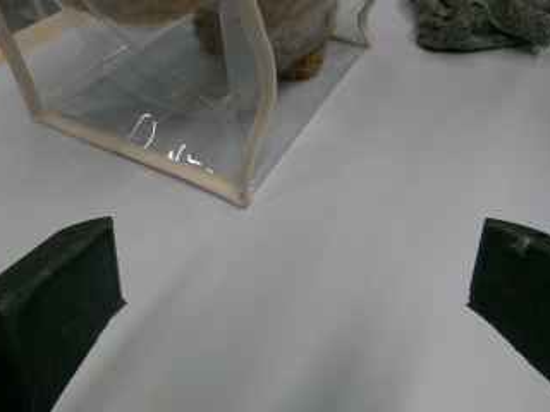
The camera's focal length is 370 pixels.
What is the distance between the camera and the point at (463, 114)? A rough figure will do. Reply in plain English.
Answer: Along the camera's viewing axis, the point at (463, 114) is 32 centimetres out.
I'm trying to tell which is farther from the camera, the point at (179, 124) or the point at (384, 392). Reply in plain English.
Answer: Between the point at (179, 124) and the point at (384, 392), the object deeper in the scene is the point at (179, 124).
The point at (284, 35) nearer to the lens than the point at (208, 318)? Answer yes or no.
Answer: No.
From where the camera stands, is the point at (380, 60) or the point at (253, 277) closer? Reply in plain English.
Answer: Comparing how far the point at (380, 60) and the point at (253, 277) are from the camera, the nearer is the point at (253, 277).
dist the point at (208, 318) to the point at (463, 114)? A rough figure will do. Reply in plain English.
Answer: From the point at (208, 318) to the point at (463, 114) it is 27 centimetres.
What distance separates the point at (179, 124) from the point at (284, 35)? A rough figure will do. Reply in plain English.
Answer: The distance from the point at (179, 124) to the point at (284, 35) is 11 centimetres.
